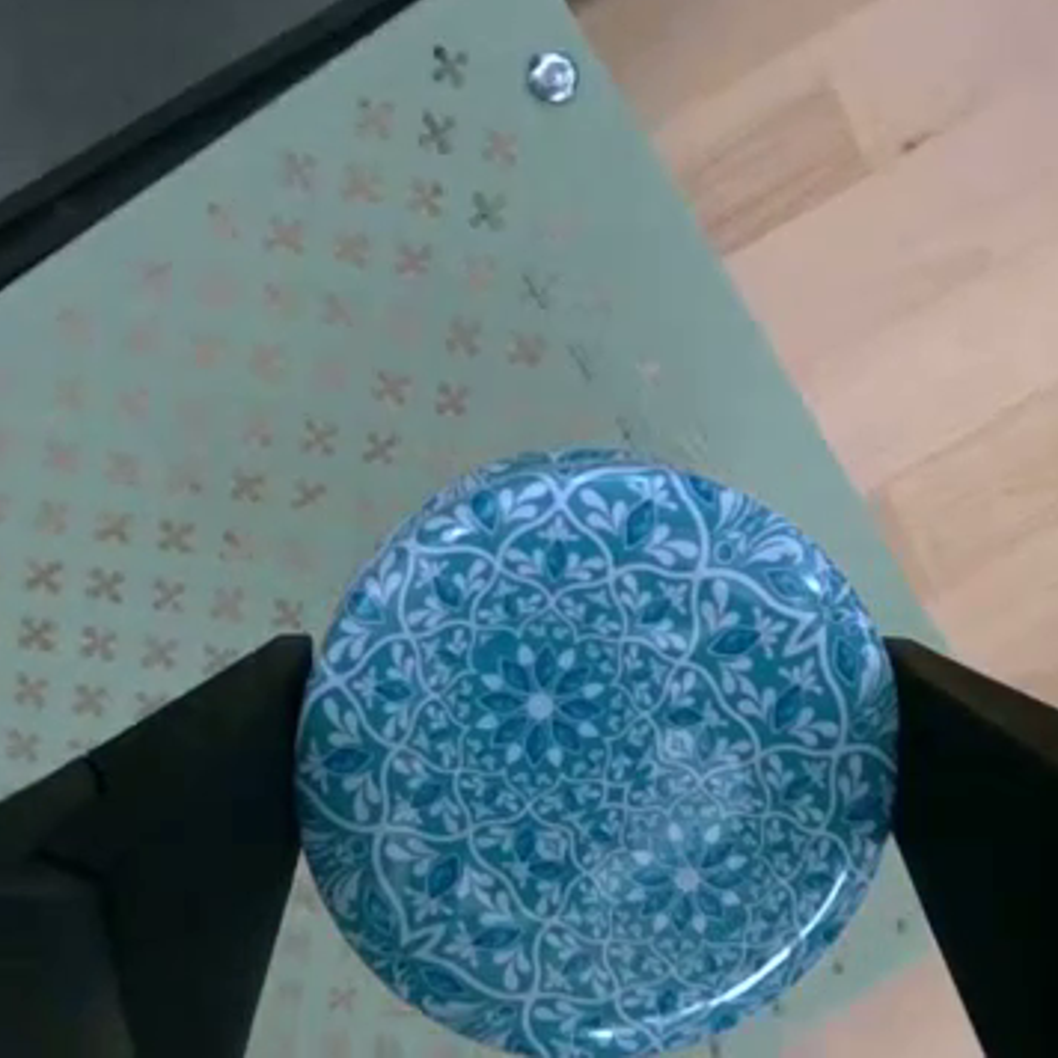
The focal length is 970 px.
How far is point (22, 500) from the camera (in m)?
0.173
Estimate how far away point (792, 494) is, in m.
0.186
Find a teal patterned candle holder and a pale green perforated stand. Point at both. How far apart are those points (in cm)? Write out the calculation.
Teal patterned candle holder: at (592, 744), depth ~ 9.0 cm
Pale green perforated stand: at (105, 435), depth ~ 17.3 cm
Difference across the image ~ 8.8 cm
Depth difference = 17.3 - 9.0 = 8.3 cm
Total distance = sqrt(difference across the image**2 + depth difference**2) = sqrt(8.8**2 + 8.3**2) = 12.1 cm
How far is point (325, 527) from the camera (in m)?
0.179
